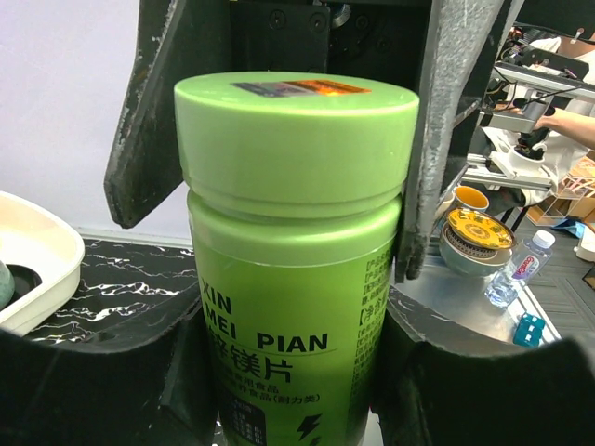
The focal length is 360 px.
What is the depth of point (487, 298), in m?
0.774
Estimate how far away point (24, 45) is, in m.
0.570
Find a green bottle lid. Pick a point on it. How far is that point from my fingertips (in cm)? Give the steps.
Where the fingertips would meet: at (294, 273), depth ~ 14.9 cm
Green bottle lid: at (275, 144), depth ~ 5.9 cm
Ahead = object depth - fingertip depth = 5.9 - 14.9 = -9.0 cm
Right of the fingertips ~ -0.2 cm
Down from the fingertips ~ -3.3 cm
Straight-line distance = sqrt(ahead**2 + right**2 + down**2) = sqrt((-9.0)**2 + (-0.2)**2 + (-3.3)**2) = 9.6 cm
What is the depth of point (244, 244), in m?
0.070
